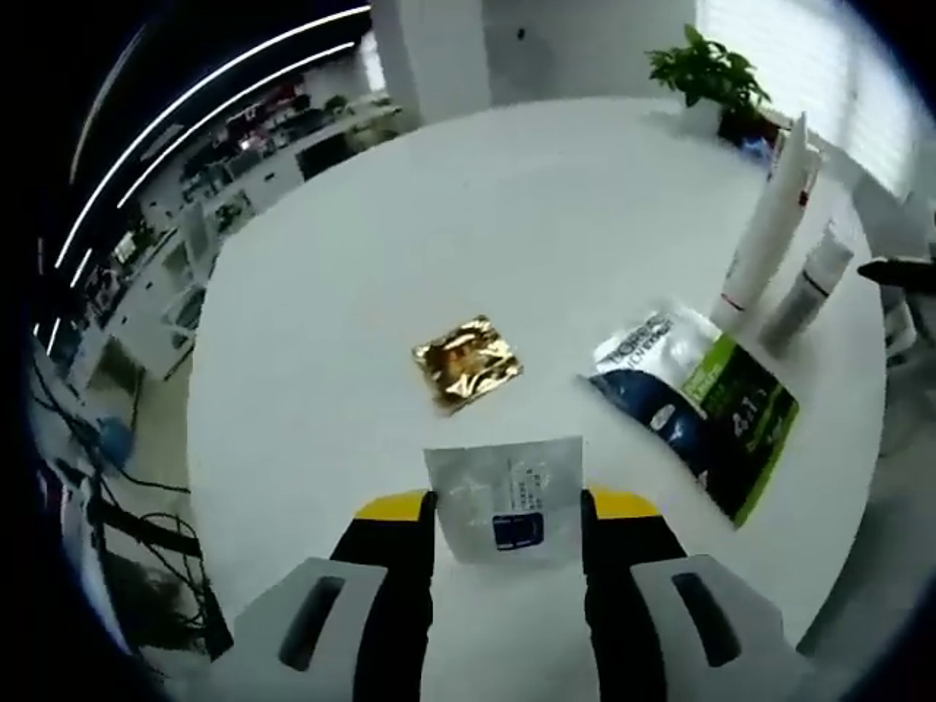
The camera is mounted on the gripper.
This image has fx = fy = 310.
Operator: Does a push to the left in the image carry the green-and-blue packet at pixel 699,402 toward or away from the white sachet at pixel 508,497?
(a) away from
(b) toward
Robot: (b) toward
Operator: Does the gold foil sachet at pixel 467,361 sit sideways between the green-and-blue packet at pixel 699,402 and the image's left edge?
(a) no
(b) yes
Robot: (b) yes
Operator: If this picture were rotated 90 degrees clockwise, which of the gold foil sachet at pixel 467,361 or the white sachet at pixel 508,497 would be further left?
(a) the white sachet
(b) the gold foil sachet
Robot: (a) the white sachet
